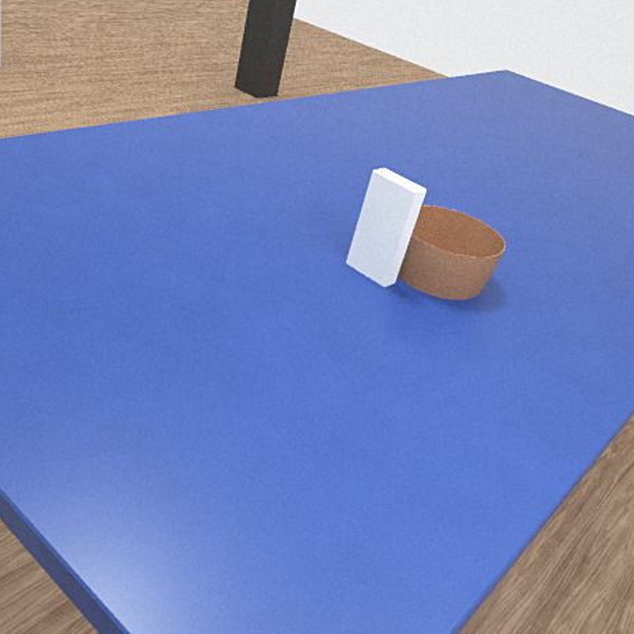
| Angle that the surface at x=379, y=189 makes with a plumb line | 0 deg |
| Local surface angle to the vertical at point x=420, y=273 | 8 deg |
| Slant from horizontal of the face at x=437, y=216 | 87 deg |
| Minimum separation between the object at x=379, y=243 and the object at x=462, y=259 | 0.008 m |
